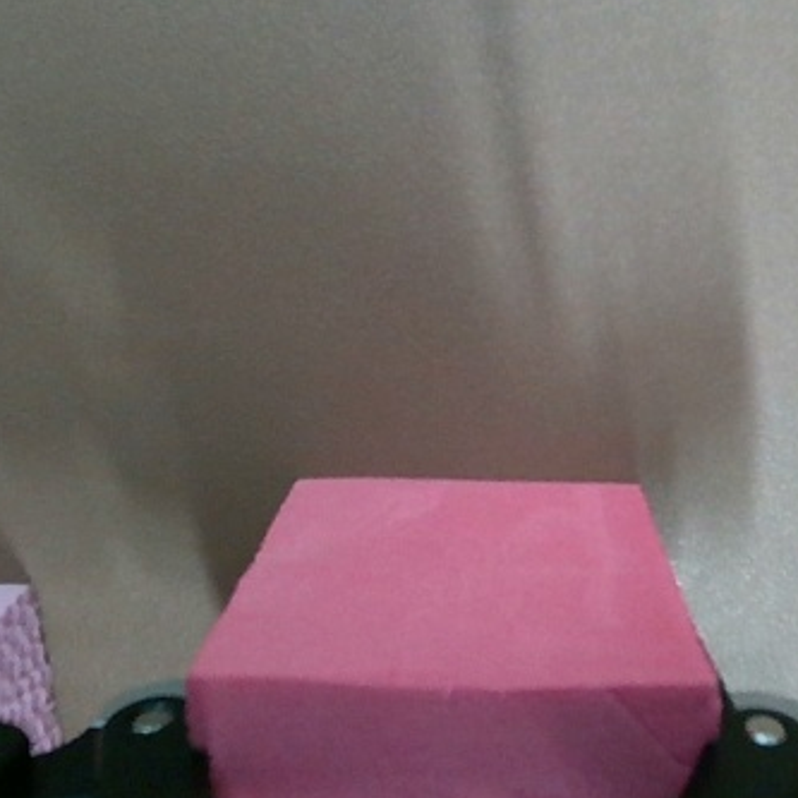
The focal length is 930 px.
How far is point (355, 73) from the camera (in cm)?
14.6
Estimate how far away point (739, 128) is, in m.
0.150
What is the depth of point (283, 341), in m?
0.154
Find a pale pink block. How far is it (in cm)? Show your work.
Pixel: (454, 679)
Opposite edges: (190, 680), (715, 680)
Size in the image = 715 - 190 = 525 px
Actual size ~ 6.3 cm
Depth = focal length * actual size / size in the image = 930 * 6.3 / 525 = 11.2 cm
